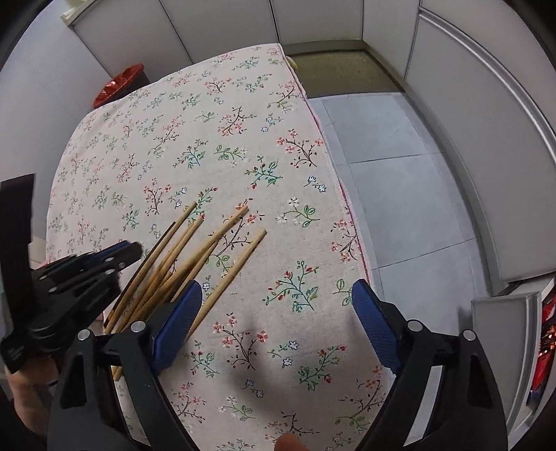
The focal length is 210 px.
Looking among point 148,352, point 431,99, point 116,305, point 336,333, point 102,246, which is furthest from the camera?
point 431,99

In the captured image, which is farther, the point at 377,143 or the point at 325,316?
the point at 377,143

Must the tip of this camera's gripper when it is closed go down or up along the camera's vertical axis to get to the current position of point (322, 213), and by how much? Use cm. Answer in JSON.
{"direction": "up", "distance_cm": 4.9}

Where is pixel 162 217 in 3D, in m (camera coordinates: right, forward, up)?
(-0.142, 0.238, 0.011)

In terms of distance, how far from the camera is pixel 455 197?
0.470 metres

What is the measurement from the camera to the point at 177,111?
0.295 m

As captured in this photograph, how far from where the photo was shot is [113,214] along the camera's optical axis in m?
0.259

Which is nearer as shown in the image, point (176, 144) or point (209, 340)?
point (209, 340)

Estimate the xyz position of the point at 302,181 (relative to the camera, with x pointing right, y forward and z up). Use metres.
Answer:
(0.025, 0.215, 0.046)

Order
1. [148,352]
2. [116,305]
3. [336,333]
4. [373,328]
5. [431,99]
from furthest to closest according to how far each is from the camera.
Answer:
[431,99], [116,305], [336,333], [373,328], [148,352]

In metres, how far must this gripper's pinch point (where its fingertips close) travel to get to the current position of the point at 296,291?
0.060

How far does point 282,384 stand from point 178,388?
0.120m

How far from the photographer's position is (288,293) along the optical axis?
0.184 metres

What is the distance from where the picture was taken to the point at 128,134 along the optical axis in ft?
1.018

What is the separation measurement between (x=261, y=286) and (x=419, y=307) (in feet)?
1.482

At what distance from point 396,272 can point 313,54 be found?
980 mm

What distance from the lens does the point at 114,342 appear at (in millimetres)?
57

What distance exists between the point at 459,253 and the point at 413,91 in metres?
0.557

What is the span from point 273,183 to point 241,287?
4.36 inches

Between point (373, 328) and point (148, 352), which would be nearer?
point (148, 352)

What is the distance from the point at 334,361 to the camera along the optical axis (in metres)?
0.156

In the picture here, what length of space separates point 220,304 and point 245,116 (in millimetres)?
234

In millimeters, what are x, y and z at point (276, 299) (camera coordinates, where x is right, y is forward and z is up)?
(-1, 185, -65)

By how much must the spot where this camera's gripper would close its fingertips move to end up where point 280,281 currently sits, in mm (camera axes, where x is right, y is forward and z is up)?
(1, 60, -13)

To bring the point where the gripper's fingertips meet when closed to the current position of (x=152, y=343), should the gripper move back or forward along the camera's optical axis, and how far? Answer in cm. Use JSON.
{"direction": "back", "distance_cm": 6.4}

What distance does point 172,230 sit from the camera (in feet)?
0.751

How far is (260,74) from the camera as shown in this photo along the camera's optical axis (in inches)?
11.27
